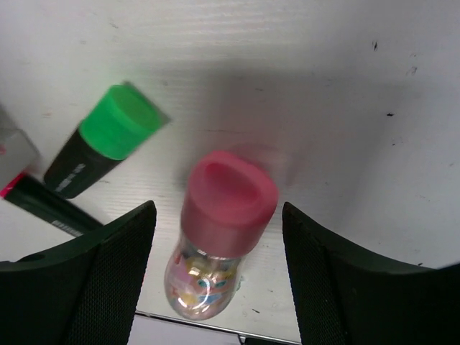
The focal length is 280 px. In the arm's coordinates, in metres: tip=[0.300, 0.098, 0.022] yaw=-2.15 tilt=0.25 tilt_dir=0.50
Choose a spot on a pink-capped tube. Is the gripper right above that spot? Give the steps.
Pink-capped tube: at (226, 205)
Spot straight below the gripper: (218, 208)
Error right in the picture ≈ 0.009 m
Error up in the picture ≈ 0.024 m
Picture right, in the arm's axes = (cos(yaw), sin(yaw)) = (cos(-2.15), sin(-2.15)) = (-0.547, -0.837)
Picture up, in the arm's axes = (-sin(yaw), cos(yaw)) = (0.837, -0.547)
Move = error right × picture right + error up × picture up = 0.009 × (-0.547, -0.837) + 0.024 × (0.837, -0.547) = (0.015, -0.021) m
New position = tip + move = (0.300, 0.098) + (0.015, -0.021) = (0.315, 0.077) m
Length of the move = √(0.015² + (-0.021)²) = 0.026 m
Lined up (within 0.02 m)? 0.026 ≥ 0.02, so no
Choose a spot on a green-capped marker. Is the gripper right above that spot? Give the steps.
Green-capped marker: at (100, 144)
Spot straight below the gripper: (218, 208)
Error right in the picture ≈ -0.056 m
Error up in the picture ≈ 0.035 m
Picture right, in the arm's axes = (cos(yaw), sin(yaw)) = (cos(-2.15), sin(-2.15)) = (-0.547, -0.837)
Picture up, in the arm's axes = (-sin(yaw), cos(yaw)) = (0.837, -0.547)
Move = error right × picture right + error up × picture up = -0.056 × (-0.547, -0.837) + 0.035 × (0.837, -0.547) = (0.060, 0.028) m
New position = tip + move = (0.300, 0.098) + (0.060, 0.028) = (0.360, 0.126) m
Length of the move = √(0.060² + 0.028²) = 0.066 m
Lined up (within 0.02 m)? 0.066 ≥ 0.02, so no
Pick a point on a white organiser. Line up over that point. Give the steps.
White organiser: at (14, 151)
Spot straight below the gripper: (218, 208)
Error right in the picture ≈ -0.122 m
Error up in the picture ≈ 0.015 m
Picture right, in the arm's axes = (cos(yaw), sin(yaw)) = (cos(-2.15), sin(-2.15)) = (-0.547, -0.837)
Picture up, in the arm's axes = (-sin(yaw), cos(yaw)) = (0.837, -0.547)
Move = error right × picture right + error up × picture up = -0.122 × (-0.547, -0.837) + 0.015 × (0.837, -0.547) = (0.079, 0.094) m
New position = tip + move = (0.300, 0.098) + (0.079, 0.094) = (0.379, 0.192) m
Length of the move = √(0.079² + 0.094²) = 0.123 m
Lined up before moving (within 0.02 m)? 0.123 ≥ 0.02, so no
